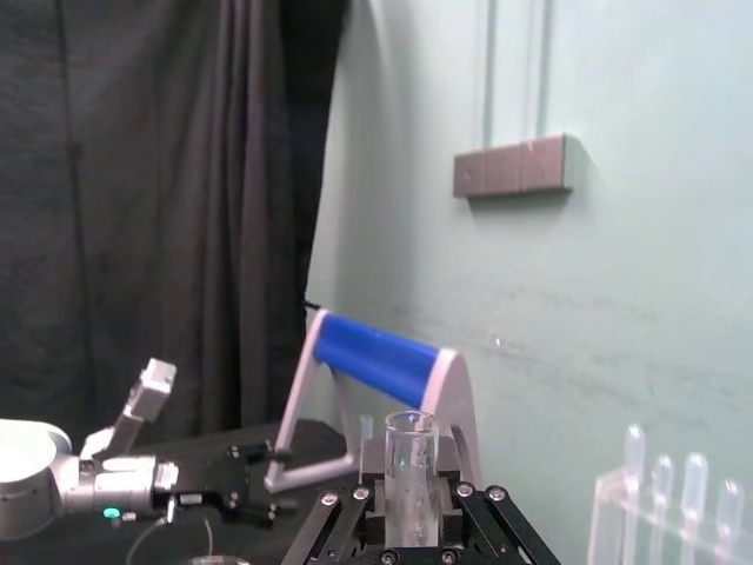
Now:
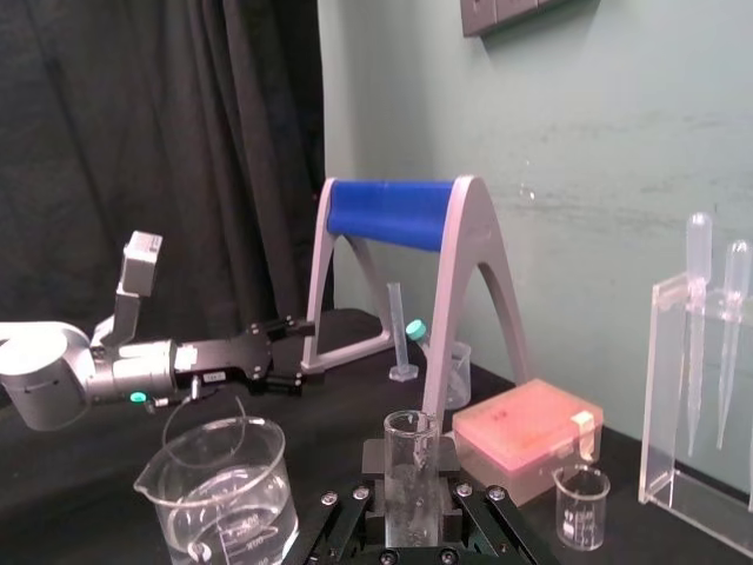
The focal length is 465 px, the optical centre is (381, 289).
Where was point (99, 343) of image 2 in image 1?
[90, 457]
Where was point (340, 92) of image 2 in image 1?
[334, 208]
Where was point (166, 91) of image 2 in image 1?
[175, 185]
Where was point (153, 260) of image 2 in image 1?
[166, 389]
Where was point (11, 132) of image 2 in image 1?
[16, 199]
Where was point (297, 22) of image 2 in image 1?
[307, 147]
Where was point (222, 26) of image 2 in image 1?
[242, 145]
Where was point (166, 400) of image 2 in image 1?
[134, 515]
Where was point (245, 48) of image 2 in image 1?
[259, 169]
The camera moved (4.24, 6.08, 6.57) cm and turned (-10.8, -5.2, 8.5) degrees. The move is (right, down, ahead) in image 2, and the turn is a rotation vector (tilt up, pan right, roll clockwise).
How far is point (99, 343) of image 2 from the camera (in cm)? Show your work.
In image 1: (90, 457)
Lens distortion: small
Corrected for the turn = (90, 457) rotated by (10.8, 5.2, -8.5) degrees = (178, 392)
Shift in x = 178 - 99 = 79 px
Pixels from centre = 178 - 381 = -203 px
Depth = (focal length * move right - pixels from centre * move ahead) / shift = (465 * 4.24 - (-203) * 6.57) / 79 = (1971.6 - (-1333.71)) / 79 = 3305.31 / 79 = 41.8 cm
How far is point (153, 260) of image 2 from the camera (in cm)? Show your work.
In image 1: (166, 389)
Lens distortion: small
Corrected for the turn = (166, 389) rotated by (10.8, 5.2, -8.5) degrees = (230, 324)
Shift in x = 230 - 153 = 77 px
Pixels from centre = 230 - 381 = -151 px
Depth = (focal length * move right - pixels from centre * move ahead) / shift = (465 * 4.24 - (-151) * 6.57) / 77 = (1971.6 - (-992.07)) / 77 = 2963.67 / 77 = 38.5 cm
